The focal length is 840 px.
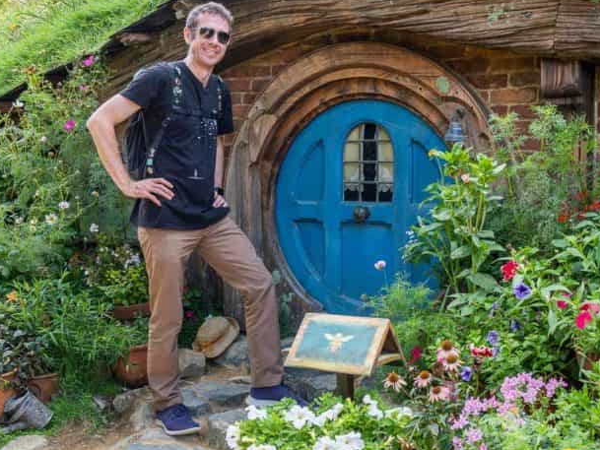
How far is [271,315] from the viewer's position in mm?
4983

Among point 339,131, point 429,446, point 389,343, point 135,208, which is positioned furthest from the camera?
point 339,131

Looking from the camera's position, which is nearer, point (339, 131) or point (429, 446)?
point (429, 446)

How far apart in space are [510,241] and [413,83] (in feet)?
4.71

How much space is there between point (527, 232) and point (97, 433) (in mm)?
2948

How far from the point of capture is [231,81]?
21.3ft

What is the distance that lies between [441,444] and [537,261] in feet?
3.78

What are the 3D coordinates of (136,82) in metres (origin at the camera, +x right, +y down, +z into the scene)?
(-0.90, -0.79, 4.68)

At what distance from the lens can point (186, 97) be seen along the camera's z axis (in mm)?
4803

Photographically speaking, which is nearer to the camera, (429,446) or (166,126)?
(429,446)

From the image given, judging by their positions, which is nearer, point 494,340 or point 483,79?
point 494,340

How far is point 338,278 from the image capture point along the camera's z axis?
6267 millimetres

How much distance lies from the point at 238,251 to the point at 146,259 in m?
0.55

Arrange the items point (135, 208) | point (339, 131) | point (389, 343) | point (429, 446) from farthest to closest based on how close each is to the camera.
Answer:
1. point (339, 131)
2. point (135, 208)
3. point (389, 343)
4. point (429, 446)

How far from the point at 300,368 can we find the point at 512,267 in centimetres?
222

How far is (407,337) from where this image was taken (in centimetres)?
455

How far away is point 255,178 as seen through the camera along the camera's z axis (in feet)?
20.8

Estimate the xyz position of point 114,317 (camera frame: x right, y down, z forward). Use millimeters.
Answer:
(-1337, 671, 6109)

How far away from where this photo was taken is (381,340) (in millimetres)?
4124

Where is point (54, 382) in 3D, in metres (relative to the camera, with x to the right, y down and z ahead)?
(-1.65, 1.07, 5.72)

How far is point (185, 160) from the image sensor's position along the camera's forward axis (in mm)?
4790

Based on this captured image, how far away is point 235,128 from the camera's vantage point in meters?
6.48

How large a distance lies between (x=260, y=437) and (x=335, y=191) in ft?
9.54
